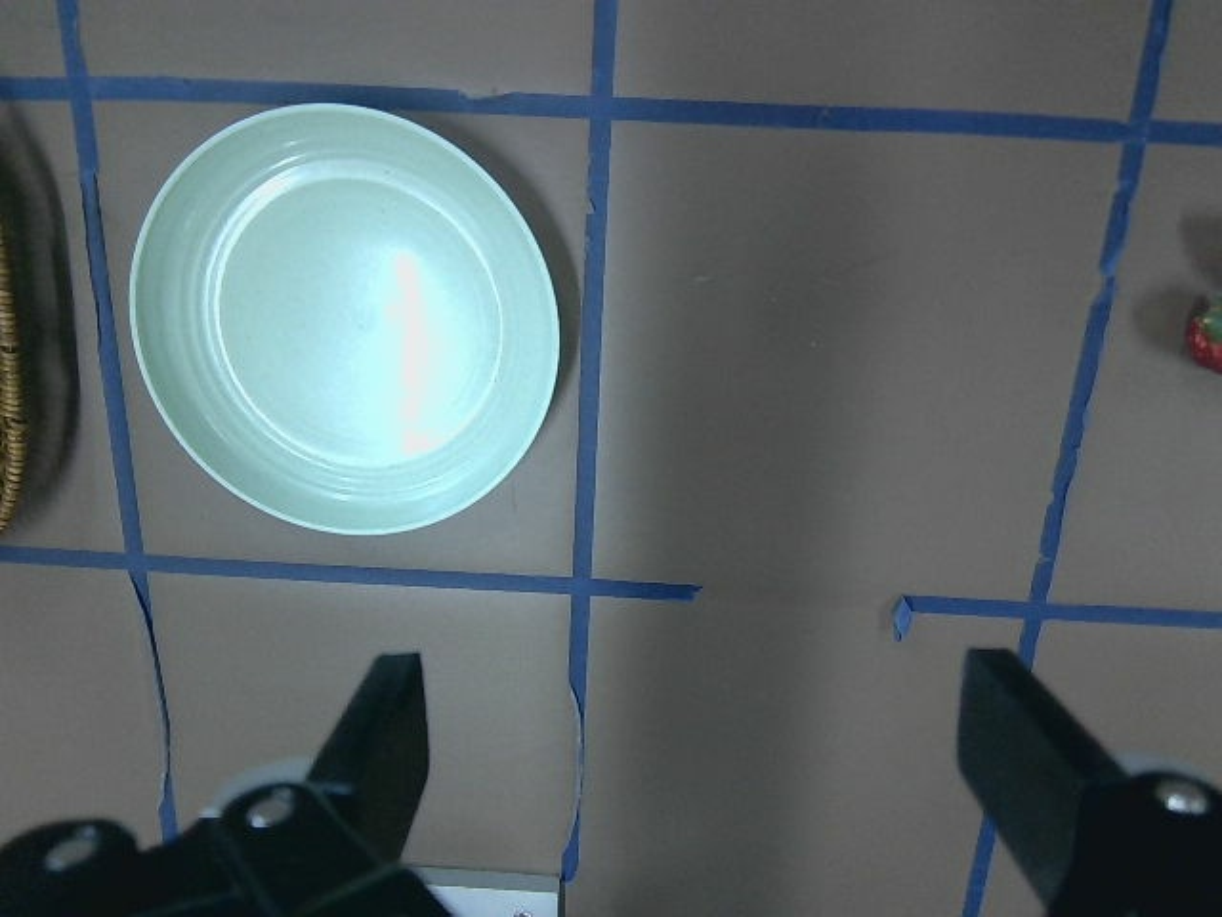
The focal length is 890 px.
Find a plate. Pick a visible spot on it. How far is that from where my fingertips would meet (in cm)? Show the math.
Where the fingertips would meet: at (689, 672), depth ≈ 15.9 cm
Plate: at (346, 329), depth ≈ 42.4 cm
Forward = object depth − fingertip depth = 42.4 − 15.9 = 26.5 cm
Right of the fingertips ≈ -14.4 cm
Down from the fingertips ≈ -9.8 cm
Straight-line distance = √(forward² + right² + down²) = √(26.5² + (-14.4)² + (-9.8)²) = 31.7 cm
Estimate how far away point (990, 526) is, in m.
0.45
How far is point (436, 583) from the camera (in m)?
0.47
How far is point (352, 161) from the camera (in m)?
0.40
